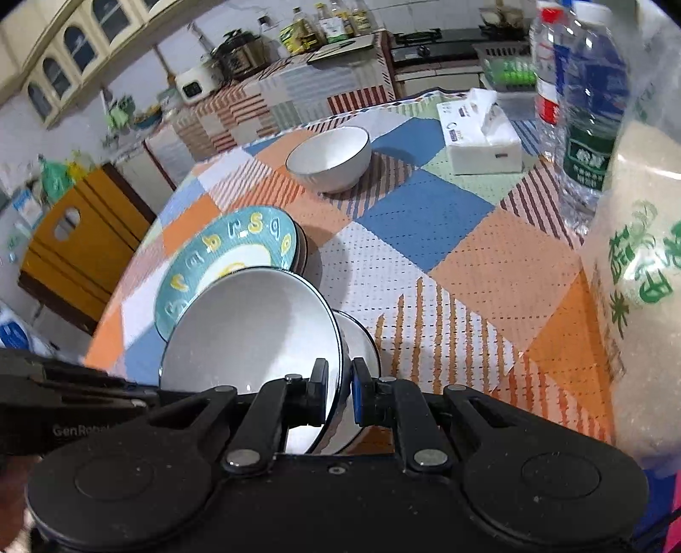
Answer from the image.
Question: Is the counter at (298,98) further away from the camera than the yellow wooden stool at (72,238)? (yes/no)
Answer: Yes

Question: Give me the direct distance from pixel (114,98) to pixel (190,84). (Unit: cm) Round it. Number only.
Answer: 91

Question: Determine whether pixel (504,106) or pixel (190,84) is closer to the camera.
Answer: pixel (504,106)

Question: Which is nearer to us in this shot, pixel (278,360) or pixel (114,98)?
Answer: pixel (278,360)

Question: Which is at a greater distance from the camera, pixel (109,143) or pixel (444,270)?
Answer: pixel (109,143)

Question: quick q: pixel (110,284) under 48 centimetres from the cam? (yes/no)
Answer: No

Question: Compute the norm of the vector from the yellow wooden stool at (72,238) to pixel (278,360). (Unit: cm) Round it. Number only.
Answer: 77

